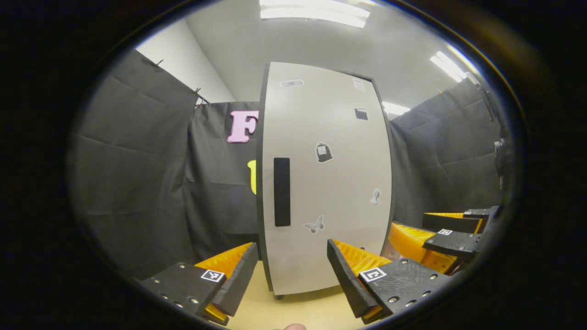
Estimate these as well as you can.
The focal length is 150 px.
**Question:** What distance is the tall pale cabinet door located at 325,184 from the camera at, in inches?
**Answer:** 11.9

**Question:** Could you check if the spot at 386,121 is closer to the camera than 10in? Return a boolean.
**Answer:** false

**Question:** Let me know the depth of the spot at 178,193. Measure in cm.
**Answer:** 73.6

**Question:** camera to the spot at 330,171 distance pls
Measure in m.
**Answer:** 0.308

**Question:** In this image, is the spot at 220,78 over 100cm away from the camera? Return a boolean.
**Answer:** true

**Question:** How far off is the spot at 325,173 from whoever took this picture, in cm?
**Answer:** 30.6

